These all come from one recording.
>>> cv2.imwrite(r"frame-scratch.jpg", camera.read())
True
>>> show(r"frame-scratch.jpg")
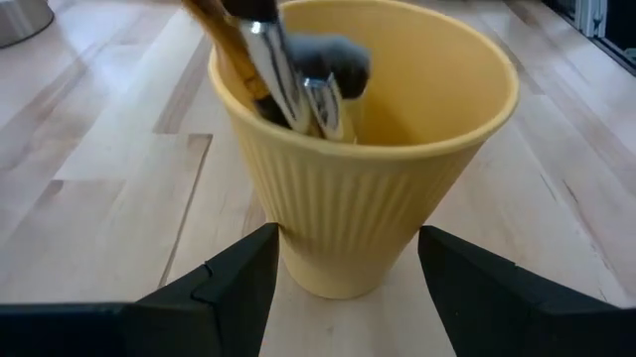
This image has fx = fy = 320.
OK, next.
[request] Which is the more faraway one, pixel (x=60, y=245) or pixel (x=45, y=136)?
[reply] Pixel (x=45, y=136).
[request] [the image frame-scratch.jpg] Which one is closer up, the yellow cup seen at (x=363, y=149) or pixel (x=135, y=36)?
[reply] Looks like the yellow cup seen at (x=363, y=149).
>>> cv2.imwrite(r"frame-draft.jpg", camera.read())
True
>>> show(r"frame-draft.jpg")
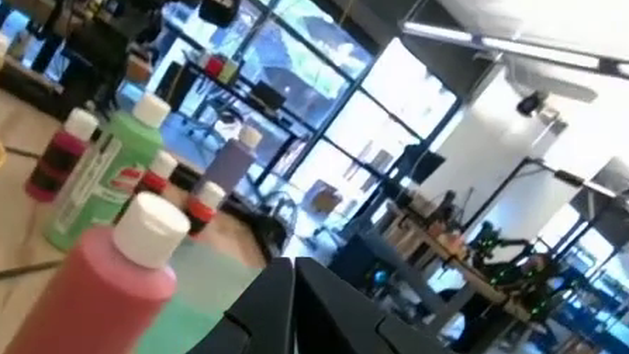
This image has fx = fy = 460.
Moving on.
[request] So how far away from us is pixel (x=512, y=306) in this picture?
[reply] It's roughly 3.352 m from the lens.
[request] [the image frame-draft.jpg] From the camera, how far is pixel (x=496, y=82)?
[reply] The depth is 5.257 m.
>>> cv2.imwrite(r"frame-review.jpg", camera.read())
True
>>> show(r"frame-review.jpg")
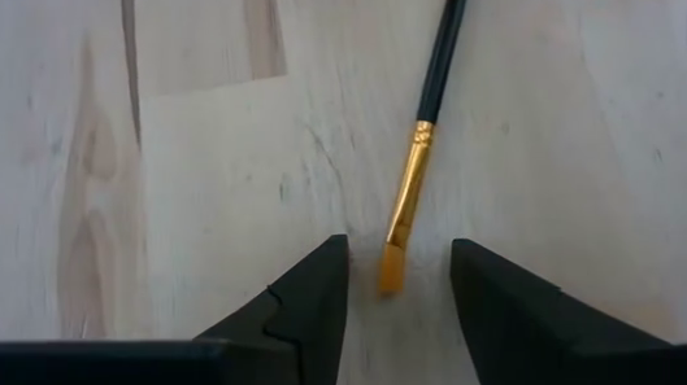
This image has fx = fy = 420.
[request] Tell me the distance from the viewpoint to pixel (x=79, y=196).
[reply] Maybe 0.111 m.
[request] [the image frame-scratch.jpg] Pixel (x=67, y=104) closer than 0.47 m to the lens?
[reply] Yes.
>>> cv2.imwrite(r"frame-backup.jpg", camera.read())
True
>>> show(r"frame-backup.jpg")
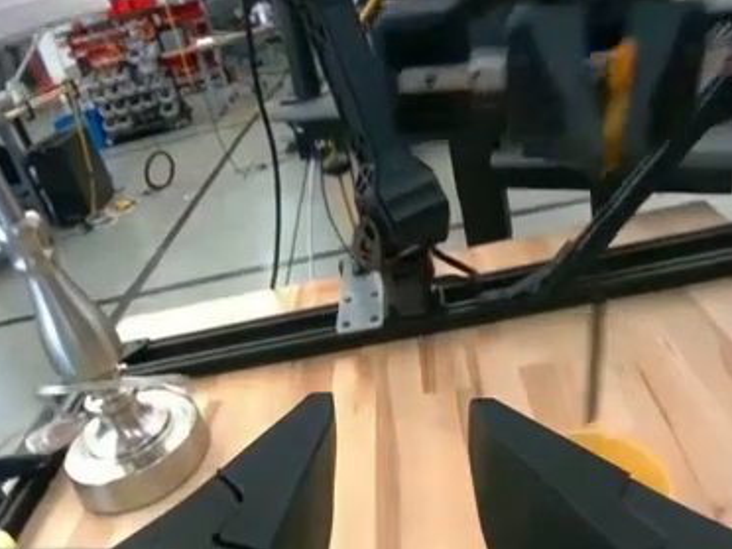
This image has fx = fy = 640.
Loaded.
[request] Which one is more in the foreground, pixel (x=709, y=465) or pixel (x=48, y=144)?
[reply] The nearer one is pixel (x=709, y=465).
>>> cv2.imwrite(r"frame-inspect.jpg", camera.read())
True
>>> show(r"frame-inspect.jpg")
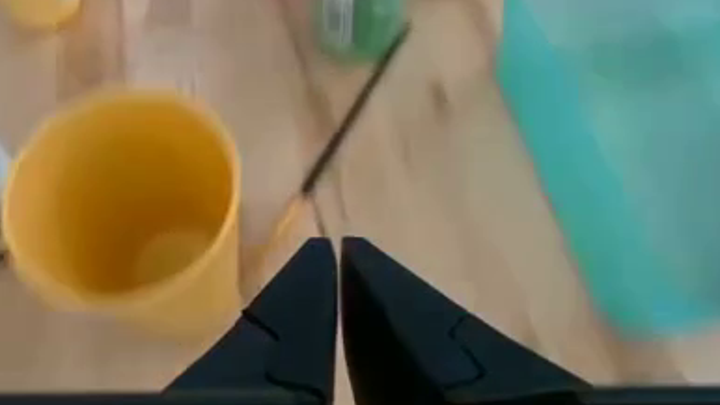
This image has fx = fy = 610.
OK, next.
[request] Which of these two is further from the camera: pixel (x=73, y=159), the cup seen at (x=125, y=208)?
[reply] the cup seen at (x=125, y=208)
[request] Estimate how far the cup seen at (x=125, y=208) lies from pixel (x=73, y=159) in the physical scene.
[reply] They're about 0.043 m apart.
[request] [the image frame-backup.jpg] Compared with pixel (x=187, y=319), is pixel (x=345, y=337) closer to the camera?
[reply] Yes.
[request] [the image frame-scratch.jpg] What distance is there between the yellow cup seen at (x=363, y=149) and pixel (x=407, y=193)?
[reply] It comes to 0.020 m.
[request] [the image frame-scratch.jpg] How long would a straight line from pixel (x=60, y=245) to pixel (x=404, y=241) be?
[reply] They're about 0.171 m apart.
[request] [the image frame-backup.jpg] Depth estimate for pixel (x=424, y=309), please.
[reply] About 0.661 m from the camera.
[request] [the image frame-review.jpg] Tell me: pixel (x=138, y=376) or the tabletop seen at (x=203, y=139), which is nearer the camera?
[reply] pixel (x=138, y=376)
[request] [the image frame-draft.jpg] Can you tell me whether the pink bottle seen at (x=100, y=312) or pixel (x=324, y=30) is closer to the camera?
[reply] The pink bottle seen at (x=100, y=312) is closest.
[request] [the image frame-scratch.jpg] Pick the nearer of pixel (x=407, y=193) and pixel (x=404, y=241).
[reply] That would be pixel (x=407, y=193).
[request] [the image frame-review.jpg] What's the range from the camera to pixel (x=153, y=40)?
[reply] Somewhere near 0.120 m.
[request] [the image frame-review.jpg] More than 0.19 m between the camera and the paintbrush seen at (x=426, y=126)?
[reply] No.
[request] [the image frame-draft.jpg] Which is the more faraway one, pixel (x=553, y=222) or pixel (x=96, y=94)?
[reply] The more distant is pixel (x=553, y=222).
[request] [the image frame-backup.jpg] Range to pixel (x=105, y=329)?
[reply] Depth: 0.521 m.
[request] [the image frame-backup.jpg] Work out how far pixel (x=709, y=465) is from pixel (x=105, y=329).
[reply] Looks like 0.468 m.
